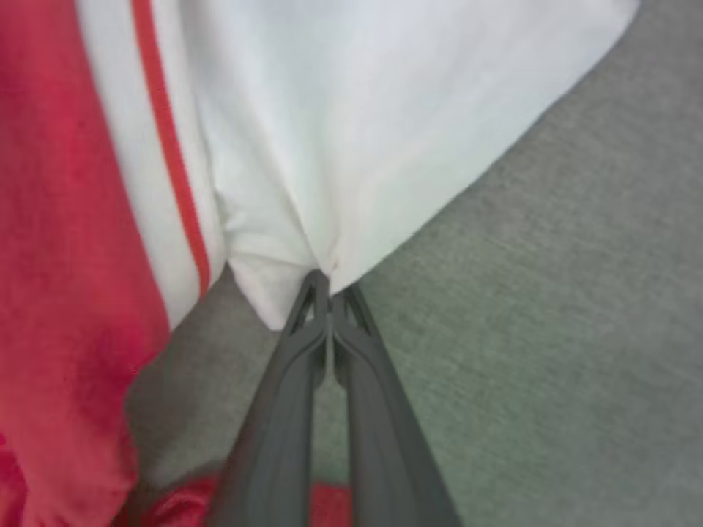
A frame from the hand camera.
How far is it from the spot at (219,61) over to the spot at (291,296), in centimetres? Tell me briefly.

distance from the spot at (219,61) to the spot at (291,296) is roughly 5.9 cm

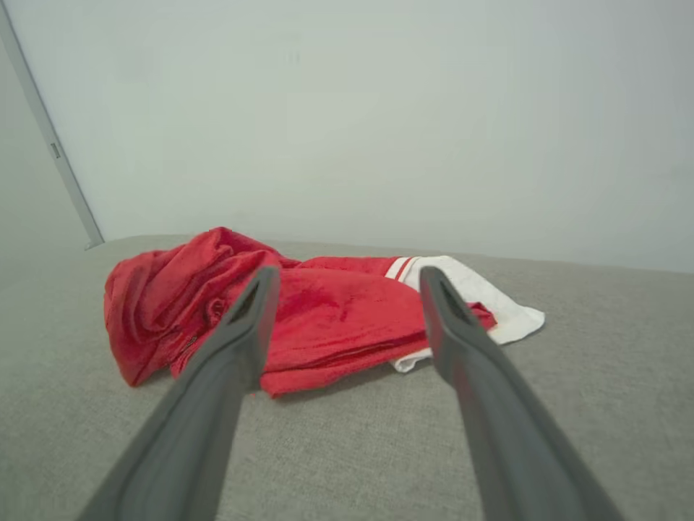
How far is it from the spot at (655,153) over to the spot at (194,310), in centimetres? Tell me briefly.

distance from the spot at (655,153) to the spot at (194,310) is roughly 57.6 cm

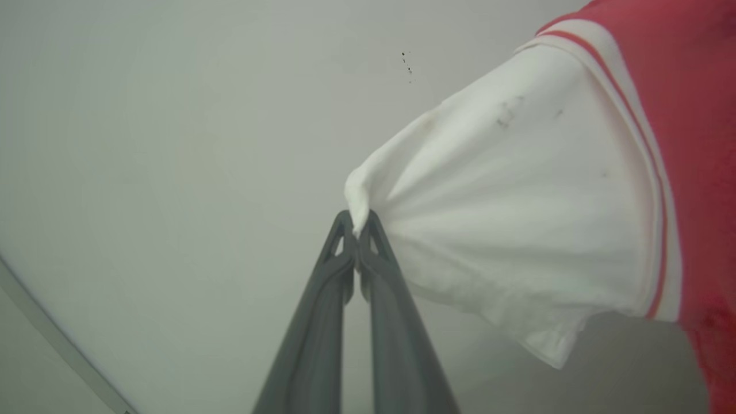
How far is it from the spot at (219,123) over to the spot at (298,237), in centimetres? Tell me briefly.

distance from the spot at (219,123) to the spot at (298,237) is roughly 23.6 cm

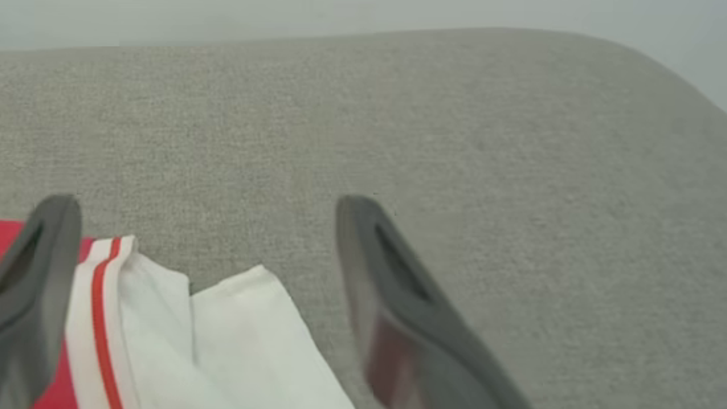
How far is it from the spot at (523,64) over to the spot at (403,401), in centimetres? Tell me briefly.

distance from the spot at (523,64) to the spot at (403,401) is roughly 35.2 cm

